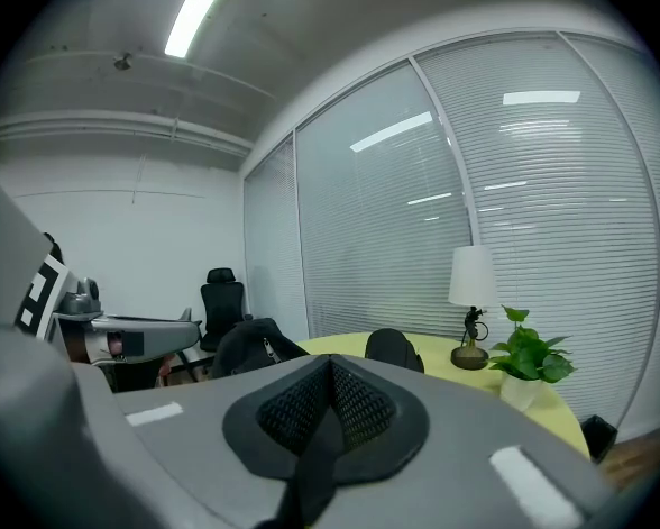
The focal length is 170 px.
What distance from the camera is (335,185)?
1069 millimetres

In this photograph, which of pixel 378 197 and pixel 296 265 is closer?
pixel 378 197

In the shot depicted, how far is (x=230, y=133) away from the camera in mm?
1923

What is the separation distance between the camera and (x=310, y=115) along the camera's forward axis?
3.877ft

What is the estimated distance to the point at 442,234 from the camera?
0.678m

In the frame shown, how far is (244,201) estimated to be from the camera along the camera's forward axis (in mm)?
2034

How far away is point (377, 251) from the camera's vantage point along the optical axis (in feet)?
2.939

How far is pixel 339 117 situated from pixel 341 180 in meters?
0.538

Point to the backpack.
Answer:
(253,345)

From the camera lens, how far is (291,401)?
67mm

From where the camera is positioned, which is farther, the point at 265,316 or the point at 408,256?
the point at 265,316

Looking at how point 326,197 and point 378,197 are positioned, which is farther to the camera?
point 326,197

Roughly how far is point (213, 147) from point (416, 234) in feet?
8.161

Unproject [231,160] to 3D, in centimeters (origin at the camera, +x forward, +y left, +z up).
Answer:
(211.7, 148.0, 157.6)

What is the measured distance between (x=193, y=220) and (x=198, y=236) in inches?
8.21

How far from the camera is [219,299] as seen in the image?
70.40 inches

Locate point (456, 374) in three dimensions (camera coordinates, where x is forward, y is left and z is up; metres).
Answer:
(0.389, -0.384, -0.335)

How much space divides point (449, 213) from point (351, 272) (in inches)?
23.80
